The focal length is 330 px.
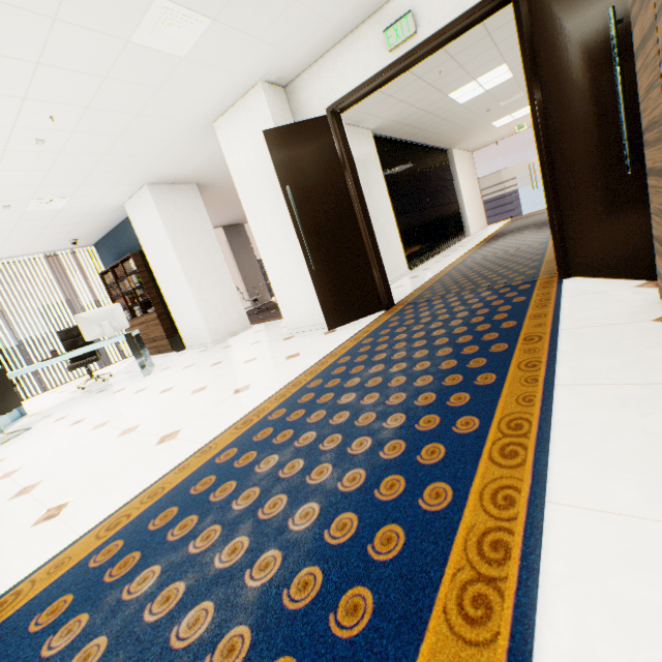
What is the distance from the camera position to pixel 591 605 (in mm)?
746

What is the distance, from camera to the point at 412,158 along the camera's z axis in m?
8.75

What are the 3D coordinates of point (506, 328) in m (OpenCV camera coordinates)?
(1.30, -0.02, 2.45)

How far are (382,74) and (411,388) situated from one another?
3315 mm

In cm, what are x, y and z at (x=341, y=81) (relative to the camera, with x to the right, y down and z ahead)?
(12, -279, 369)

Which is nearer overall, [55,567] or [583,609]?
[583,609]

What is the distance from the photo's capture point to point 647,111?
1703 mm

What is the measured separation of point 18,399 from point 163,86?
166 inches

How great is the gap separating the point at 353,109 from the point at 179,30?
3337 mm

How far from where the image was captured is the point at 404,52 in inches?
129

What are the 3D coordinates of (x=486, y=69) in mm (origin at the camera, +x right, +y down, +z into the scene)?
(2636, -4423, 5605)

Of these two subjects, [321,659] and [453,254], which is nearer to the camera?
[321,659]

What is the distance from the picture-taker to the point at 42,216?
5574mm

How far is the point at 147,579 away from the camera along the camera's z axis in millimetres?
1224

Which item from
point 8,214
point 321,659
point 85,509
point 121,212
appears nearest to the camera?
point 321,659

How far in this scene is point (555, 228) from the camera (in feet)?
10.1

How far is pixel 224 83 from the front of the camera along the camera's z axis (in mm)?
3609

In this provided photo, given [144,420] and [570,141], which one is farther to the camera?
[144,420]

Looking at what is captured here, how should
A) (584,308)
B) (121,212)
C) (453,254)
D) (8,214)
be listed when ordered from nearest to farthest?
1. (584,308)
2. (8,214)
3. (121,212)
4. (453,254)

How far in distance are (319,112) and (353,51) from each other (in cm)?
68

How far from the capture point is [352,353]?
3.06 meters

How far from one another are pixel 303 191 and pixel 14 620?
395 cm

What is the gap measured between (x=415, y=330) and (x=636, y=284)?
166cm
